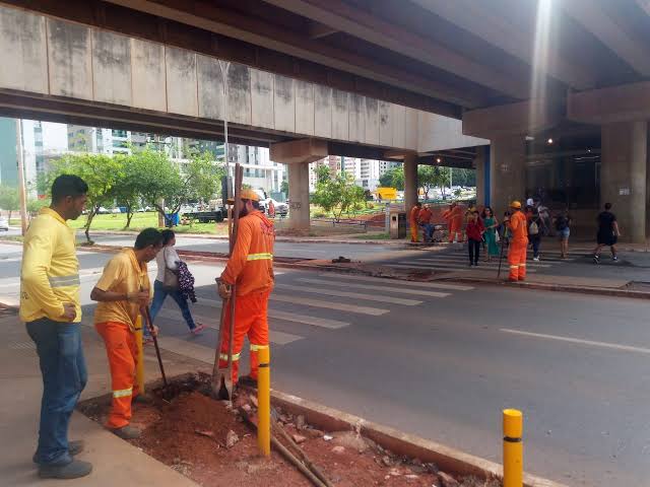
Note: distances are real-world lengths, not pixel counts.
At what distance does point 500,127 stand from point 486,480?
20.4 meters

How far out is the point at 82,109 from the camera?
20.6m

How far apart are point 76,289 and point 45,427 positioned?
0.94 meters

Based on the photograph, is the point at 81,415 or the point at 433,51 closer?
the point at 81,415

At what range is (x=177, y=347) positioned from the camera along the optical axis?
7344 mm

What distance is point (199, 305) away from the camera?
10594 millimetres

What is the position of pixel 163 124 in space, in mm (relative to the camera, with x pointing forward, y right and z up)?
(24578, -7613, 5609)

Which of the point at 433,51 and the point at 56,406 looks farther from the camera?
the point at 433,51

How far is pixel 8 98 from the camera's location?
60.7ft

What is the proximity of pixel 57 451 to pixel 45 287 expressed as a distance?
46.8 inches

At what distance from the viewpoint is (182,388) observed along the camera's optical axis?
5.38 meters

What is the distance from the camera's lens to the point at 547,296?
10750 millimetres

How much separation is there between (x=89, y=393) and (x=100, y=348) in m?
2.08

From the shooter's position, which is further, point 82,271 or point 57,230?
point 82,271

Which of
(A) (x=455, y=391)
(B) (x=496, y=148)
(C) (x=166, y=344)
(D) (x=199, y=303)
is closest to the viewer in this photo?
(A) (x=455, y=391)

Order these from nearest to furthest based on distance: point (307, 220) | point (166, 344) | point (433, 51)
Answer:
1. point (166, 344)
2. point (433, 51)
3. point (307, 220)

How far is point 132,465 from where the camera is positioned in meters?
3.69

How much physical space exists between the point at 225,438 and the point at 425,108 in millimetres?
20020

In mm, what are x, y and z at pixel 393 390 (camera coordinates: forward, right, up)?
(5504, 722, -1545)

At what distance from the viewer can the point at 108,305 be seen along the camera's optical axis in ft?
14.1

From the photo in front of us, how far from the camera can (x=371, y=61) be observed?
1541cm

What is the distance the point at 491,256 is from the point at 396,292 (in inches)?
281

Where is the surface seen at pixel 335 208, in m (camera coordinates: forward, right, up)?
(45.25, 0.92, 3.03)
